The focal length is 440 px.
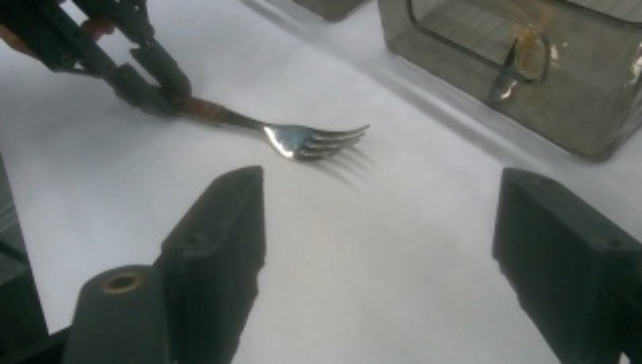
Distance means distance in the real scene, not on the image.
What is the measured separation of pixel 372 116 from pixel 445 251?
0.094 meters

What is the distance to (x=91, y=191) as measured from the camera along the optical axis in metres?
0.273

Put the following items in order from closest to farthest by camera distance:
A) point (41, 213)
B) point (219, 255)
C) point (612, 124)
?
point (219, 255) → point (612, 124) → point (41, 213)

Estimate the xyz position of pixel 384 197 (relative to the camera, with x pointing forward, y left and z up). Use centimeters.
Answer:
(21.7, -3.2, -0.7)

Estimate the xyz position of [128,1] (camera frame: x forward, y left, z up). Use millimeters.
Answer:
(269, 118, 111)

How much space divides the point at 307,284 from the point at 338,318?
2.2 centimetres

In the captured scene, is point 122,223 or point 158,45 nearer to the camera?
point 122,223

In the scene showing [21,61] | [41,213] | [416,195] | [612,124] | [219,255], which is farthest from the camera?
[21,61]

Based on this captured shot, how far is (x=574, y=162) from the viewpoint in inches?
7.89

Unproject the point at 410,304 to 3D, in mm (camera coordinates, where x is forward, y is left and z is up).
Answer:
(183, -38, -51)

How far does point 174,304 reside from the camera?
2.77 inches

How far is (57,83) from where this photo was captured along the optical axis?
1.168ft

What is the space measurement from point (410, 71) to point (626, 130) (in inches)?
4.73

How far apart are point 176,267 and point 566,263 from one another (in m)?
0.065

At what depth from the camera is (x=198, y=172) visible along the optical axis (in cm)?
25.9

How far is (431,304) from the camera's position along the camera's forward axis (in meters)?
0.181

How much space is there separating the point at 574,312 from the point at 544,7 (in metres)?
0.131

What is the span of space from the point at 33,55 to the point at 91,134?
0.067 meters

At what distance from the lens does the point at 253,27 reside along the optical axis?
1.103ft

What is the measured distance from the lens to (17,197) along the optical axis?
0.947ft

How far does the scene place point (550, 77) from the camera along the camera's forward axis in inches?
7.18

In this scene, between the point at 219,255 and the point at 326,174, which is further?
the point at 326,174

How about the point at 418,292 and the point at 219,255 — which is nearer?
the point at 219,255
